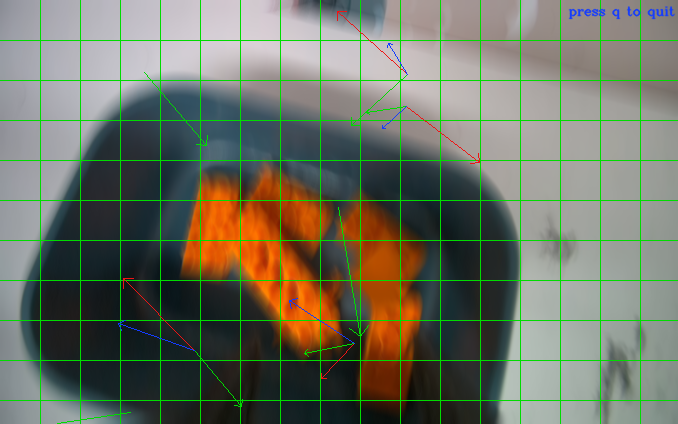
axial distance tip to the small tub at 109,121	8.3 cm
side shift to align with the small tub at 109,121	left 13.0 cm
